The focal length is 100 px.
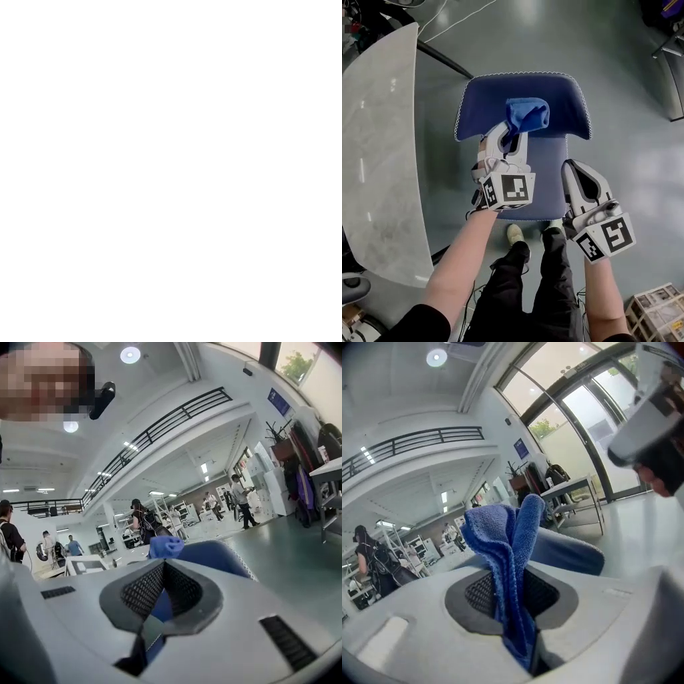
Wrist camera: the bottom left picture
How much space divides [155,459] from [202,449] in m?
1.913

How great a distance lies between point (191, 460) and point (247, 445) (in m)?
2.093

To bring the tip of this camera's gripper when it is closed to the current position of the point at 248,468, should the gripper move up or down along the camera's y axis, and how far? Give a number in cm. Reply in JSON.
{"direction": "up", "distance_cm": 144.6}

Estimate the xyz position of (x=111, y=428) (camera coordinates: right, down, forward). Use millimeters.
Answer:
(-2432, -3522, 3013)

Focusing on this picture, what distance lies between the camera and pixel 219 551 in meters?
0.252

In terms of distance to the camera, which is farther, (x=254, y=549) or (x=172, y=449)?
(x=172, y=449)

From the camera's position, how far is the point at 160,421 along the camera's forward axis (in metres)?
2.411

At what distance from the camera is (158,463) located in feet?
8.548

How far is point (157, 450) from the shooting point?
238.6 cm

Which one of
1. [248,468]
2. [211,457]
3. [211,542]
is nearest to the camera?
[211,542]

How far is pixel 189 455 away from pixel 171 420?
122.1 cm

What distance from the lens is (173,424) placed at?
92.10 inches

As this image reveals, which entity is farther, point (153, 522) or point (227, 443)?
point (227, 443)

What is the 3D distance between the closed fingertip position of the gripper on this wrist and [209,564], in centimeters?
21.1

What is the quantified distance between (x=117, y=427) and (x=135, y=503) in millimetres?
3832

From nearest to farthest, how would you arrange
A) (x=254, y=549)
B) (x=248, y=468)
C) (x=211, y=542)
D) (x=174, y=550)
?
1. (x=174, y=550)
2. (x=211, y=542)
3. (x=254, y=549)
4. (x=248, y=468)

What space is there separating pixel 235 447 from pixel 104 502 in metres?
5.918

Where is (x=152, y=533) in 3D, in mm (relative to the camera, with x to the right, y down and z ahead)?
(-347, 401, 1866)

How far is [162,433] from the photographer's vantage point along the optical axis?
252.2 cm

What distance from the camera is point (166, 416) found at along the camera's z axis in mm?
2319

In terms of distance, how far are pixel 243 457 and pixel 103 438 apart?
21.892ft

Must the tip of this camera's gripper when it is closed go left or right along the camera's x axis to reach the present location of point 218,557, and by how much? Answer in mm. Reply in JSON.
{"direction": "right", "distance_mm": 141}

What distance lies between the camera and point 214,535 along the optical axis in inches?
136.66

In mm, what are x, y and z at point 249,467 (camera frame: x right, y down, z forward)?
(2470, -1385, 2546)

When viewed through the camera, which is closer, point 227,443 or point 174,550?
point 174,550

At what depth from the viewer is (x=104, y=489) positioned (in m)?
3.283

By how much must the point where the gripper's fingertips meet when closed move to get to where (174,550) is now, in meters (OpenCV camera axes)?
(0.020, 0.026, 0.086)
